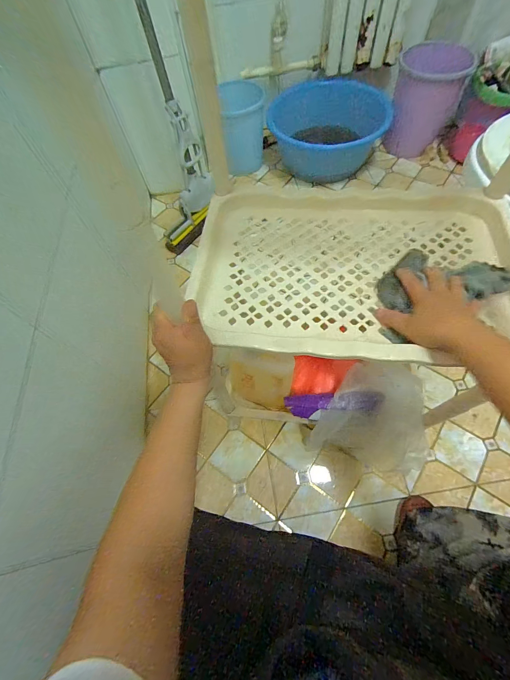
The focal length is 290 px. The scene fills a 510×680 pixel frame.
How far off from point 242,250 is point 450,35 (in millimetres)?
1427

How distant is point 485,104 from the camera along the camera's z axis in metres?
1.049

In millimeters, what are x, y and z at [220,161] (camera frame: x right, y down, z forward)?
(-138, -710, 1170)

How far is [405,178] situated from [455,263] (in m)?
0.915

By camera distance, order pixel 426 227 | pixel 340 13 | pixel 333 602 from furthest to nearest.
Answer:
pixel 340 13
pixel 426 227
pixel 333 602

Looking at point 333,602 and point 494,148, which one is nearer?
point 333,602

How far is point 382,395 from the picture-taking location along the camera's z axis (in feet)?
1.889

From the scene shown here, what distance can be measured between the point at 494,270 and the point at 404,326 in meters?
0.142

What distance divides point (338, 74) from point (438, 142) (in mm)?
480

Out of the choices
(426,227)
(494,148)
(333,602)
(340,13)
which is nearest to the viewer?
(333,602)

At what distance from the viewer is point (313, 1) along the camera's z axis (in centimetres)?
100.3

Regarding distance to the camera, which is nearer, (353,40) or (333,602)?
(333,602)

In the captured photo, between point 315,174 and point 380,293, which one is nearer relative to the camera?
point 380,293

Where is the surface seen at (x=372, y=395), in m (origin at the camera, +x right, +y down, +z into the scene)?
(0.229, 0.108, 0.575)

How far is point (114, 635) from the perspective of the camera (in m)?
0.268

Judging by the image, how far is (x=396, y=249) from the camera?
44.6 cm

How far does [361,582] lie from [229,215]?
57.2 centimetres

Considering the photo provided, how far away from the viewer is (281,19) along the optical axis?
3.377 feet

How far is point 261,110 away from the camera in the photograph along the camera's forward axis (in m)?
1.152

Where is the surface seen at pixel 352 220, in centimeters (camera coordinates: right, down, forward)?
(15.9, -19.5, 48.0)

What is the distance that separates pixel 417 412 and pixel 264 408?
1.055 feet

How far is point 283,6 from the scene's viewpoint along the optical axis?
1011 millimetres

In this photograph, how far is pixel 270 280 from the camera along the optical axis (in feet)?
1.426
